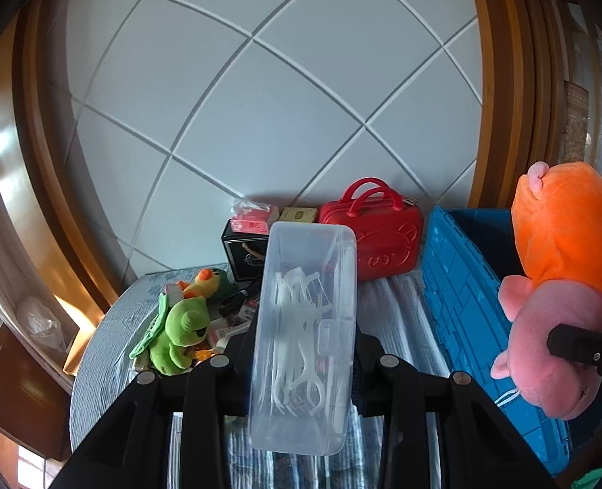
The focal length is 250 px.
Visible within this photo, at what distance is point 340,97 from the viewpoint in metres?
0.620

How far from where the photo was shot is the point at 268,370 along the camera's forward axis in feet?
0.236

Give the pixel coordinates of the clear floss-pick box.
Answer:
[306,342]

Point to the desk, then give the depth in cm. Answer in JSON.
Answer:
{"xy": [387, 301], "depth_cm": 67.6}

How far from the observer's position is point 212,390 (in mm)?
60

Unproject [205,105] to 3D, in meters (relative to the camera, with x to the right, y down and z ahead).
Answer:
(-0.271, -0.400, 0.590)

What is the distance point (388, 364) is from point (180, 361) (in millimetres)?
553

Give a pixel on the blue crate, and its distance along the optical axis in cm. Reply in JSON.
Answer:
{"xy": [459, 297], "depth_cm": 39.0}

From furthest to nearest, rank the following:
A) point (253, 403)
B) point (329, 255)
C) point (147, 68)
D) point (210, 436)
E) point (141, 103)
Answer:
point (141, 103), point (147, 68), point (329, 255), point (253, 403), point (210, 436)

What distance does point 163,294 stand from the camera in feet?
1.977

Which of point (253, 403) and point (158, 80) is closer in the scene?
point (253, 403)

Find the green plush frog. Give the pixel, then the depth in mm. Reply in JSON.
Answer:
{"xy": [177, 333], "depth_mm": 468}

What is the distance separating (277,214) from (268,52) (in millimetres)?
482

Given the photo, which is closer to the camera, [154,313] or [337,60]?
[337,60]

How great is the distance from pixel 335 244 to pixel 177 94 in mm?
736

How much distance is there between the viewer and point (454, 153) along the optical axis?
74.0cm

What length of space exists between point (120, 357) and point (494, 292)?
3.099ft

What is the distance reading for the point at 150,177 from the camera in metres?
0.684

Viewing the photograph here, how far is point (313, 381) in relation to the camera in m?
0.072

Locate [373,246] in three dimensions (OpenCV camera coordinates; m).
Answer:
(0.196, 0.005, 0.656)

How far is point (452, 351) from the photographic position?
403 mm
